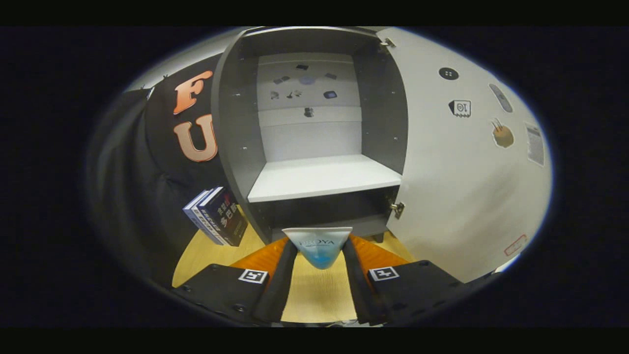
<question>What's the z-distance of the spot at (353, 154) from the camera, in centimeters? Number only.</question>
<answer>61.9</answer>
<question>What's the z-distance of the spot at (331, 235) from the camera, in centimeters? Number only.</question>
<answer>13.2</answer>
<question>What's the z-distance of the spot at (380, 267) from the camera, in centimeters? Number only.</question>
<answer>8.7</answer>
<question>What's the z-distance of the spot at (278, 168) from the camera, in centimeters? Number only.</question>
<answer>50.8</answer>
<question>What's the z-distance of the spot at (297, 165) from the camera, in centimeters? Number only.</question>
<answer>53.2</answer>
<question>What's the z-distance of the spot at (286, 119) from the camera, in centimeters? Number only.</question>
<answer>50.8</answer>
